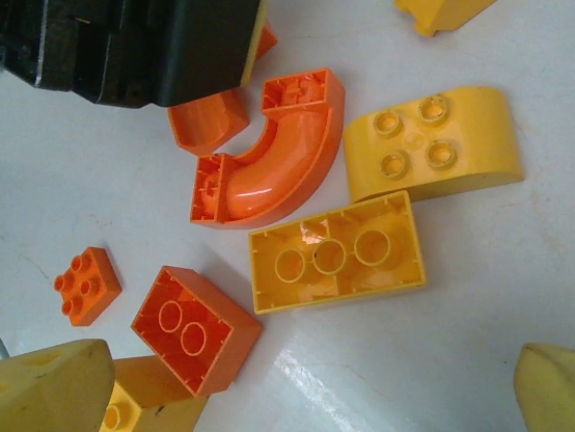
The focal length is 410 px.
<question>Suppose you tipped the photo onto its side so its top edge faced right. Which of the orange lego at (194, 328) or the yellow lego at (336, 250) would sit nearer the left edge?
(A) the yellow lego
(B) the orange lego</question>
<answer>B</answer>
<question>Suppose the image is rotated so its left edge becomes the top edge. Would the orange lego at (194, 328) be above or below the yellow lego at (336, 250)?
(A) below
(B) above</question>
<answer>B</answer>
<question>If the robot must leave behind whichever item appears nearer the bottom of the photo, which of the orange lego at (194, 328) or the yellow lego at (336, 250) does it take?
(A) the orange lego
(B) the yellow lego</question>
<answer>B</answer>
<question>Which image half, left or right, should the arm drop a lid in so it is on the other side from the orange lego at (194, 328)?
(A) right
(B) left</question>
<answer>A</answer>
